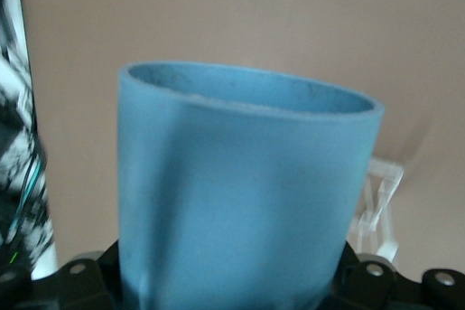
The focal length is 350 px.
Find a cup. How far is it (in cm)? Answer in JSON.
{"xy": [243, 162], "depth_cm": 10.4}
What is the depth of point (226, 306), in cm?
12.6
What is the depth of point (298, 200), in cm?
11.9
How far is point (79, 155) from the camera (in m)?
0.666
